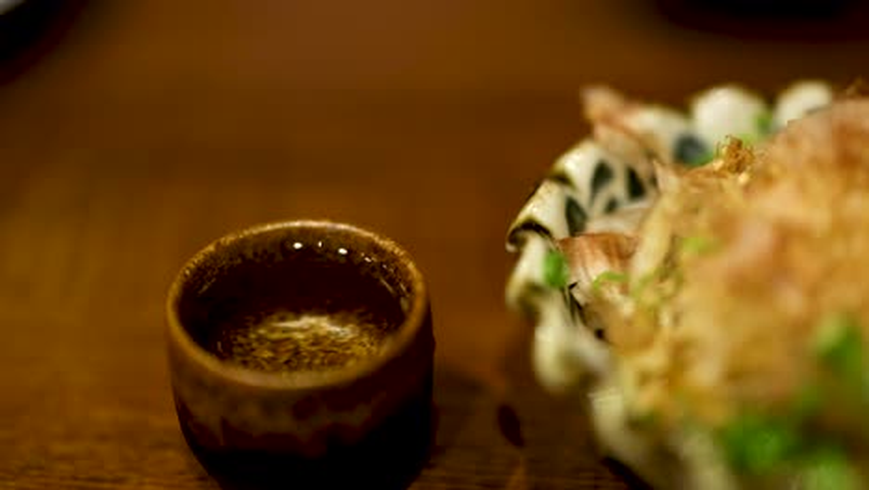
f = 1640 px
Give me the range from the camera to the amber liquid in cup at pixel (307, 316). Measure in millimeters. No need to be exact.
About 348mm.

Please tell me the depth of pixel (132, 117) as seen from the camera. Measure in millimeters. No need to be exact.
About 474mm.

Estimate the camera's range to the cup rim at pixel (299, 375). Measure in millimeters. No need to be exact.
About 311mm.

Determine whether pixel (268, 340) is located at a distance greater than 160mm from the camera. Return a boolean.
True

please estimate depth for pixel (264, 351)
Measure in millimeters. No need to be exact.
About 338mm.

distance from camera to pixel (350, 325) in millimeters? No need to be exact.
About 345mm.

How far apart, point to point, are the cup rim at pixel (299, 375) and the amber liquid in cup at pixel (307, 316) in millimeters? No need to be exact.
About 39mm.

